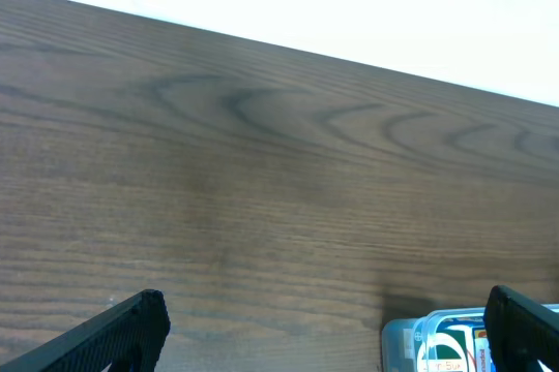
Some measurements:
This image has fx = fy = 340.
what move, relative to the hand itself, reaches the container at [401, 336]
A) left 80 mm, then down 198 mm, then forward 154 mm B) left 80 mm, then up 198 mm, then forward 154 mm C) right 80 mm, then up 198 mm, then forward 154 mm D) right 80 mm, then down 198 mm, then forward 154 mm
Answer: D
